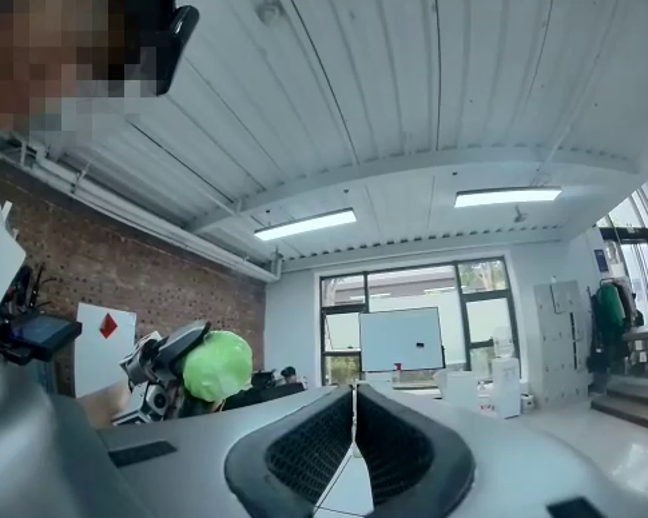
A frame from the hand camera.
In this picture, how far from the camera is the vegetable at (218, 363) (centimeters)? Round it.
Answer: Estimated at 21 centimeters.
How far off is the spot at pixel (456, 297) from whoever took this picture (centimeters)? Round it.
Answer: Around 296 centimeters.
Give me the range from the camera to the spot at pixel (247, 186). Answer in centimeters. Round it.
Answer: It's 210 centimeters away.
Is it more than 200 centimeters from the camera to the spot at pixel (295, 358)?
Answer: Yes
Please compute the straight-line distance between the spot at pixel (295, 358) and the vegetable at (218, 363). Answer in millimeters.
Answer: I get 3664 millimeters.
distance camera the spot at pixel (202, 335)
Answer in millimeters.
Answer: Looks like 227 millimeters.
